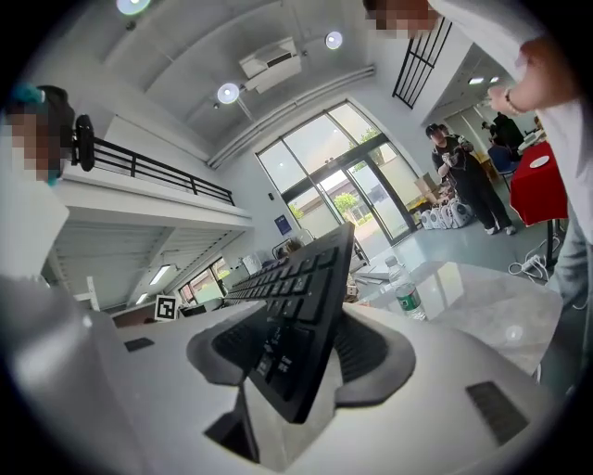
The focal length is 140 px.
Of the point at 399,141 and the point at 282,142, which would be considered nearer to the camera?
the point at 399,141

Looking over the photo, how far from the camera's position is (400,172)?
9.830ft

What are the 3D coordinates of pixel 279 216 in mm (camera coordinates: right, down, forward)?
(-458, -337, 3378)

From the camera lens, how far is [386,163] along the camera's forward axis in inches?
122.12

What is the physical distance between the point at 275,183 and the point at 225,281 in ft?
9.532

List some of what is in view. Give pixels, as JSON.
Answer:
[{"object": "keyboard", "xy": [301, 305]}]

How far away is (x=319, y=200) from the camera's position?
3.473 m

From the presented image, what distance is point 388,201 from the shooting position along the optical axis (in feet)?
10.089

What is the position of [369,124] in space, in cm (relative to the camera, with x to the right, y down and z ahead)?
(206.7, -306.6, 322.0)

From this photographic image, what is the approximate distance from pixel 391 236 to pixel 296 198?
2563 mm

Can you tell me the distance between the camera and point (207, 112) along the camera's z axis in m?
2.744

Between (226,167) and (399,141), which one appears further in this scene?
(226,167)

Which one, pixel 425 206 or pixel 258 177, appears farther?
pixel 258 177

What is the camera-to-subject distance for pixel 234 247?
3595 millimetres

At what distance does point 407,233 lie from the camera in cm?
293.3

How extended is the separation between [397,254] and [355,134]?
3.346 metres

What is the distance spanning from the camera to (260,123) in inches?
127.58

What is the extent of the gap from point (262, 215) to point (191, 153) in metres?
2.674
